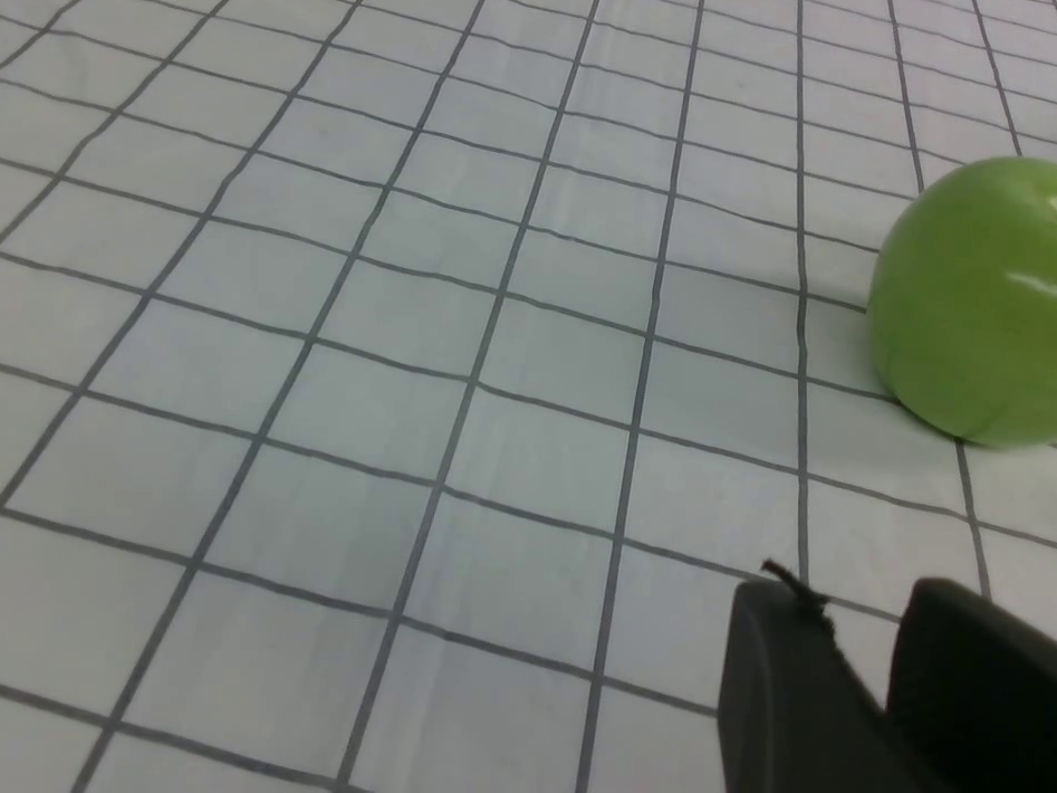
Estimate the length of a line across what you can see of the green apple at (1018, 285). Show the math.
Physical size: about 8.0 cm
Edge pixels: (1018, 158), (1018, 443)
Size in pixels = 443 - 158 = 285 px
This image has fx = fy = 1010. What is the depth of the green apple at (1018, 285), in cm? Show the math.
Depth = focal length * physical size / size in pixels = 1010 * 8.0 / 285 = 28.4 cm
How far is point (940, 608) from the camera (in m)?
0.106
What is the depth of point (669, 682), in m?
0.226
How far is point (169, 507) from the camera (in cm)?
23.7
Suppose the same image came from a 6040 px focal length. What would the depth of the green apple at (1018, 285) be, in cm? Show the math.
Depth = focal length * physical size / size in pixels = 6040 * 8.0 / 285 = 169.5 cm
